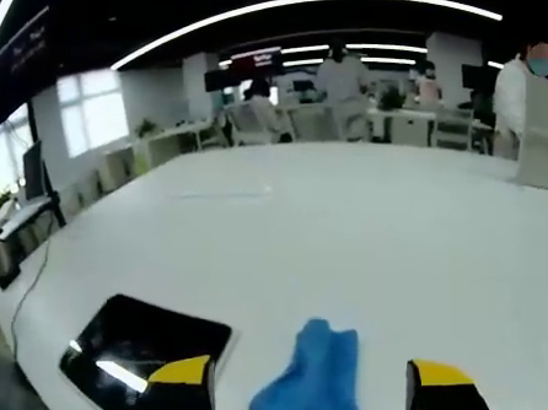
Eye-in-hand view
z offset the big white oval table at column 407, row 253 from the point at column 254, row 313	6.1 cm.
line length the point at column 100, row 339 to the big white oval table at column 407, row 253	44.9 cm.
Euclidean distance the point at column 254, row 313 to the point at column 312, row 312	6.7 cm.
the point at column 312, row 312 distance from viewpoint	26.9 cm.
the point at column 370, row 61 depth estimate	482.1 cm.
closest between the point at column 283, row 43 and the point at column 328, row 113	The point at column 328, row 113.
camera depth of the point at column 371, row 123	275.9 cm.
